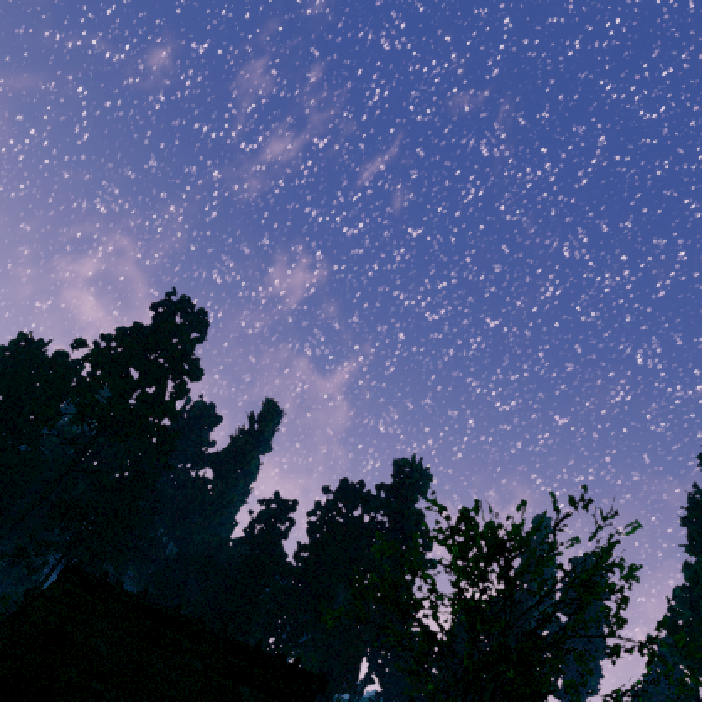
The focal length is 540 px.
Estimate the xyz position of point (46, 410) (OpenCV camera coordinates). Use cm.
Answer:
(-3758, 785, 6990)

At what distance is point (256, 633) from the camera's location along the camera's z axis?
251 ft

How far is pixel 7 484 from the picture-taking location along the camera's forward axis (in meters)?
75.5

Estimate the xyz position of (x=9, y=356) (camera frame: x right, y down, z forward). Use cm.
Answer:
(-4828, 141, 8135)

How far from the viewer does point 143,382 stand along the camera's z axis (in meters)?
75.4

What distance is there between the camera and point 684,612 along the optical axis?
71.7 m

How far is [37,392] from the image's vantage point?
260ft

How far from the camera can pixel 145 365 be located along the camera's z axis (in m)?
75.9

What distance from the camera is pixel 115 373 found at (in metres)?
75.4

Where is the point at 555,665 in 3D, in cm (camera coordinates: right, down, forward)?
(853, 1320, 2061)

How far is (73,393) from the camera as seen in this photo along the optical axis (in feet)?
238

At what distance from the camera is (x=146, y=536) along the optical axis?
80385 millimetres
